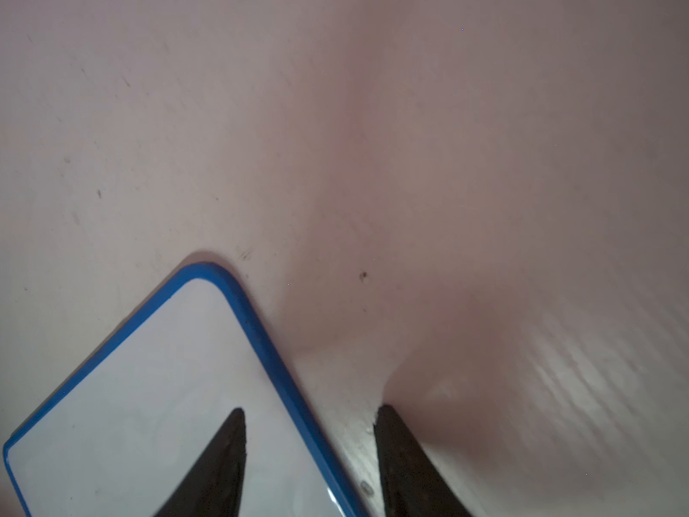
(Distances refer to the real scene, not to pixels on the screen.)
Measured point to point, pixel (2,324) and pixel (53,272) are 9.6cm apart.
The z-distance from the camera to pixel (2,324) is 19.4cm.
Pixel (53,272) sits 16.1cm from the camera.
Checking pixel (565,112) against pixel (42,76), the farther from the camera turns out to be pixel (42,76).
Between pixel (84,382) and pixel (575,51), the object deeper in the scene is pixel (84,382).
Pixel (501,324) sits 8.8cm from the camera.
The distance separating pixel (565,112) and pixel (84,382) is roughly 25.7cm.
